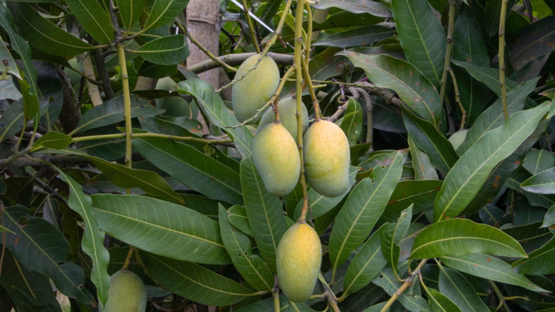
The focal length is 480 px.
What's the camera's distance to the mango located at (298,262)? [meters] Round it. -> Around 0.61 meters.
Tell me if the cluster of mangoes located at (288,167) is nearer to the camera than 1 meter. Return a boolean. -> true
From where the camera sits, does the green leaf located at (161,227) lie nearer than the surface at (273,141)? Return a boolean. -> false
